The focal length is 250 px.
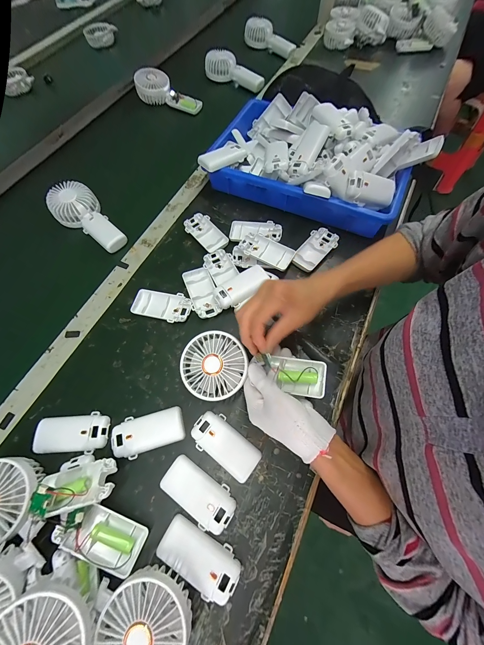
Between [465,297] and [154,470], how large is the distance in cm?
38.7

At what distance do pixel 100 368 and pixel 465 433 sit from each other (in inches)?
16.87

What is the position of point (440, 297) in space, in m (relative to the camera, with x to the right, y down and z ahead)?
(0.182, -0.023, 0.231)

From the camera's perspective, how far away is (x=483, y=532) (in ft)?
0.566

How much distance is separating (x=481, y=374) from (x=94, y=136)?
1080 mm

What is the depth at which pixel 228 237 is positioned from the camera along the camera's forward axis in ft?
1.538

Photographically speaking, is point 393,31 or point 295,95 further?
point 393,31

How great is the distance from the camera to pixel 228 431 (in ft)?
1.102

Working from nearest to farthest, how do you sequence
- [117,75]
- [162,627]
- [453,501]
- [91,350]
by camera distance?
[453,501] → [162,627] → [91,350] → [117,75]

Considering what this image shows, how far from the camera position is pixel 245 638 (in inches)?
10.41

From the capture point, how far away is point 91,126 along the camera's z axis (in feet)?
2.523

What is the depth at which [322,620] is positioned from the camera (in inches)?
32.05

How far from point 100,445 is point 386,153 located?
2.149 feet

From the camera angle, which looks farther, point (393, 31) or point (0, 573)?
point (393, 31)

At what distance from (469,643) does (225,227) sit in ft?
1.932

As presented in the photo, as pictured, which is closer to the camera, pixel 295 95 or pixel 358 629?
pixel 295 95

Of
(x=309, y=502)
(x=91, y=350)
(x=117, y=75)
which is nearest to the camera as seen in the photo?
(x=309, y=502)

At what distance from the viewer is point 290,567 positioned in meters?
0.289

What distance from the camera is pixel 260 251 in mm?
451

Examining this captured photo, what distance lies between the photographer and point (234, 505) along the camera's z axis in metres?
0.305

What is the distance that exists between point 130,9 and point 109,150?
76.5 cm

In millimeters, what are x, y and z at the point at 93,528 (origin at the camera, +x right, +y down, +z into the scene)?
(-168, 233, 285)

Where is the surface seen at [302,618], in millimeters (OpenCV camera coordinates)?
(194, 949, 809)
